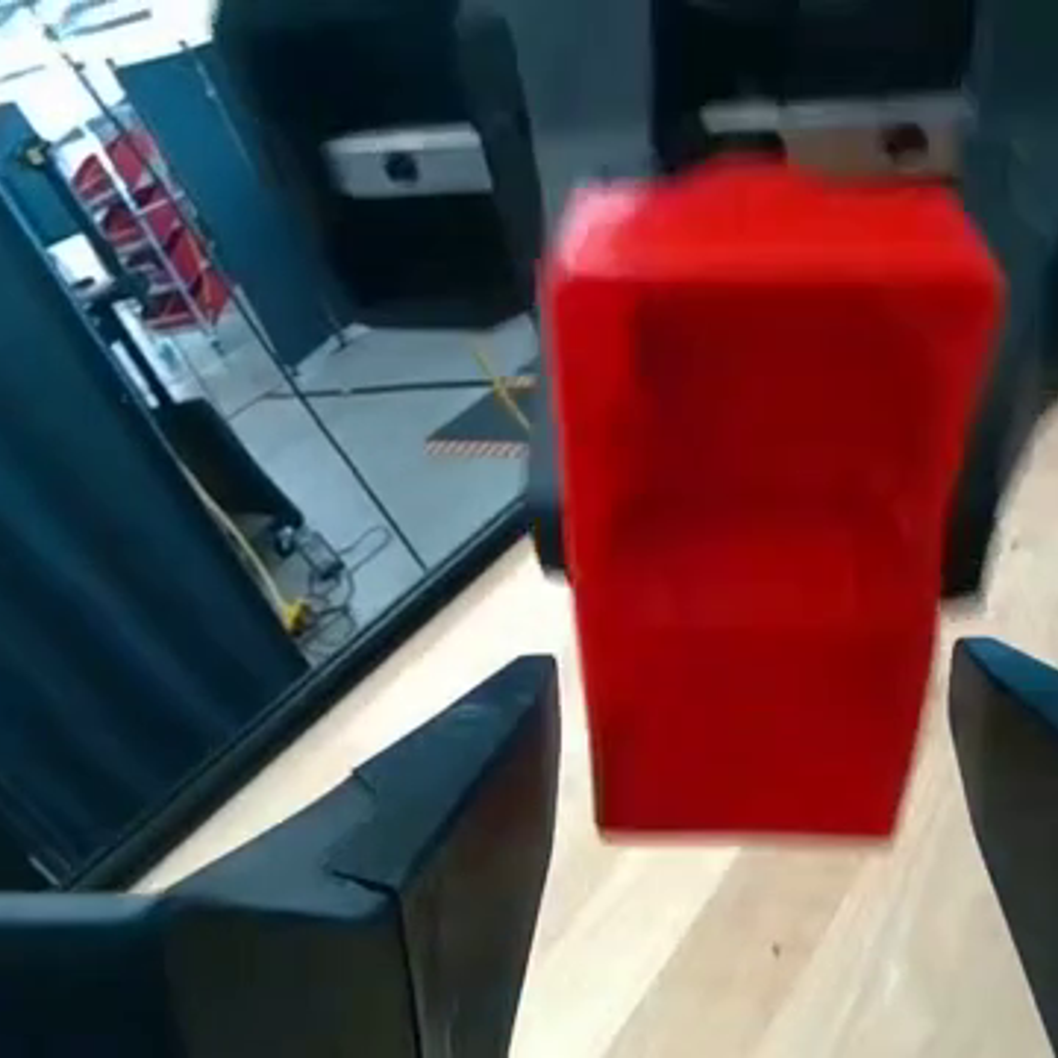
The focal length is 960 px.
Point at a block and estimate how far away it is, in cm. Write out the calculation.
Position in the image: (768, 501)
Edges: (562, 496), (950, 496)
Span in pixels = 950 − 562 = 388 px
Real span ≈ 3.2 cm
Depth = focal length × real span ÷ span in pixels = 960 × 3.2 ÷ 388 = 7.9 cm
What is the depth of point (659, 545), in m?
0.083
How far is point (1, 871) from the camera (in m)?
1.214
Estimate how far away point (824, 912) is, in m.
0.339
